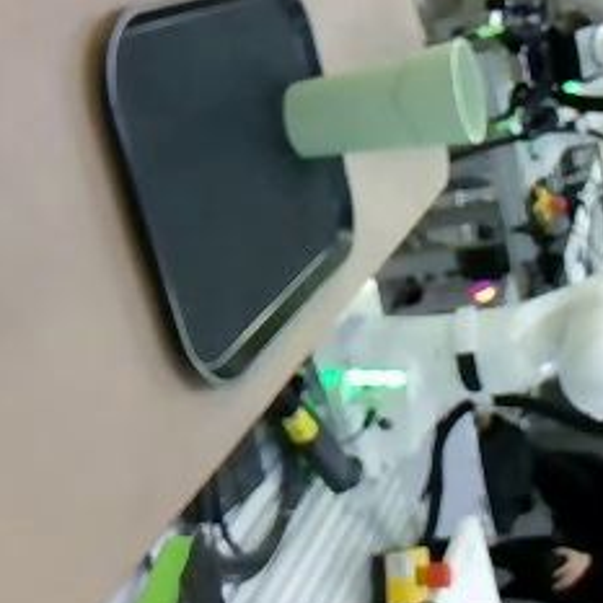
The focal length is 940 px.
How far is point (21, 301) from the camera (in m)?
0.468
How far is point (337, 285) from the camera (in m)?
0.873
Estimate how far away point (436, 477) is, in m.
1.371
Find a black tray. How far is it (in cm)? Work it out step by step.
Location: (241, 223)
Edge pixels: (193, 0), (272, 336)
Apparent span = sqrt((272 - 193)^2 + (336 - 0)^2) = 345 px
Actual span ≈ 26.1 cm
Depth = focal length * actual span / apparent span = 940 * 26.1 / 345 = 71.1 cm
